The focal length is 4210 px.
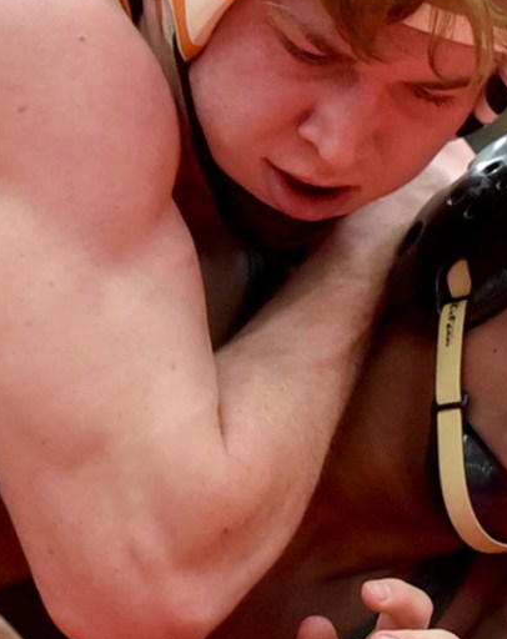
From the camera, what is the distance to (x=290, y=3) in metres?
4.75

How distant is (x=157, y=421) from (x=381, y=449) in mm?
1074

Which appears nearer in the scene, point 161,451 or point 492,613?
point 161,451

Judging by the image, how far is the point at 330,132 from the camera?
4692 mm

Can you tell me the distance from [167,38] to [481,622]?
87cm

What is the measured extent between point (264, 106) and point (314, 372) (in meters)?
0.33

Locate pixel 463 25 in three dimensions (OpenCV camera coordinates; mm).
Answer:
(234, -327, 4679)

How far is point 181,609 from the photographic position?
4.37 meters

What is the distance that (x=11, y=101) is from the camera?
14.3 feet

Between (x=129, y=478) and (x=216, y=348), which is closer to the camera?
(x=129, y=478)

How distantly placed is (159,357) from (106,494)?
0.16 meters

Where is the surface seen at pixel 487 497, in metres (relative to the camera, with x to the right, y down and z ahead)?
(0.28, 0.21, 4.95)

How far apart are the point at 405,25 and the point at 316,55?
4.7 inches

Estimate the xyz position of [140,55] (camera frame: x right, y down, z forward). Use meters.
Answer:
(-0.12, -0.28, 4.55)

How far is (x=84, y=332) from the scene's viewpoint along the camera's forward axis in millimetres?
4264

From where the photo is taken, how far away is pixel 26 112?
434 centimetres

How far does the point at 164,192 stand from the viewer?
4.50 metres

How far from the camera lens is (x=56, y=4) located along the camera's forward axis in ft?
14.5

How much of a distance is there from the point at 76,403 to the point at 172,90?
82 cm

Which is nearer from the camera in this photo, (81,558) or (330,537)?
(81,558)

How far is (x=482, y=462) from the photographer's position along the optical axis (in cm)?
498
